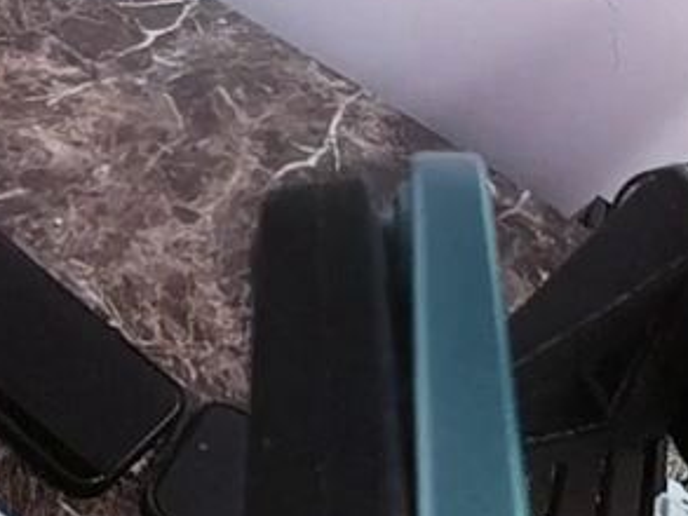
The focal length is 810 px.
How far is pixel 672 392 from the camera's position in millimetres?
159

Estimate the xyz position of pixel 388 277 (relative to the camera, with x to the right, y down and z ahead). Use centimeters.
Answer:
(0.4, 0.2, 6.9)

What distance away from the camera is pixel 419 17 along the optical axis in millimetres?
724

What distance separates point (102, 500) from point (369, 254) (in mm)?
269

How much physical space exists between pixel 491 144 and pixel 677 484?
39.3 centimetres

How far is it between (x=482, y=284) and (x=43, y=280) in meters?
0.33

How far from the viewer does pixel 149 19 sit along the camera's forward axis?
0.62 metres

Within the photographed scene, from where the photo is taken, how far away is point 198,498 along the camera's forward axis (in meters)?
0.31

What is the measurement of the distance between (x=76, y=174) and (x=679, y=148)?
0.52 meters

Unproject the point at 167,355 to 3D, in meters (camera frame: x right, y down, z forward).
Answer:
(-0.083, 0.046, 0.373)

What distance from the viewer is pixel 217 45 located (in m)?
0.64

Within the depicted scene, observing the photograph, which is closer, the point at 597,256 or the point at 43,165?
the point at 597,256

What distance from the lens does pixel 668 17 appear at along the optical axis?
2.091 ft

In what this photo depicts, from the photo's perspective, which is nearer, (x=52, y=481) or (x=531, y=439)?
(x=531, y=439)

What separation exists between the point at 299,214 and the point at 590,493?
0.40 m

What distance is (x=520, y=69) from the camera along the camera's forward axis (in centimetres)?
71.0

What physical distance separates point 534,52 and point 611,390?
0.60 meters

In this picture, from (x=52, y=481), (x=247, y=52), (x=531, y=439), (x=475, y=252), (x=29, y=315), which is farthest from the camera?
(x=247, y=52)

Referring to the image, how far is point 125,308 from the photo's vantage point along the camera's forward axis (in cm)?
38.5

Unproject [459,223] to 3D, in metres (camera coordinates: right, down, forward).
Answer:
(0.010, -0.003, 0.070)

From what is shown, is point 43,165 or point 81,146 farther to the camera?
point 81,146

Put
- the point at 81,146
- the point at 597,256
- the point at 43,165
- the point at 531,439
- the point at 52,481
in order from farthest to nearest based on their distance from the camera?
the point at 81,146
the point at 43,165
the point at 52,481
the point at 531,439
the point at 597,256

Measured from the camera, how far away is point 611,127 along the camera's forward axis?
701mm
